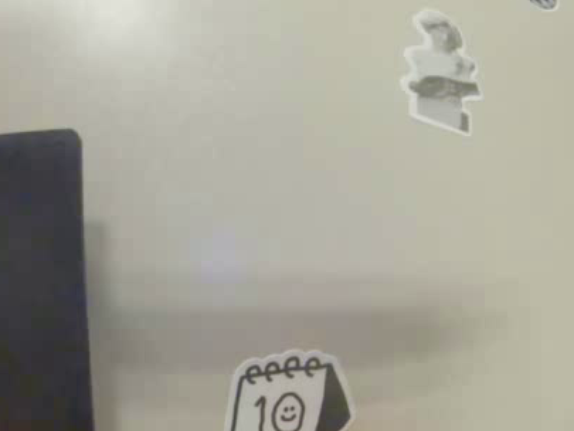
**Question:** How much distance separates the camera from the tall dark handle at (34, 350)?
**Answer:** Roughly 3.9 in from the viewpoint.

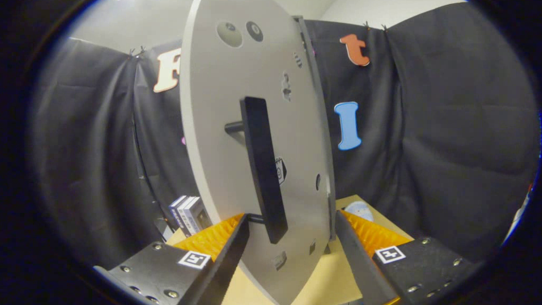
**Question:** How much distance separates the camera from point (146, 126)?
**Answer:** Roughly 34.2 in from the viewpoint.

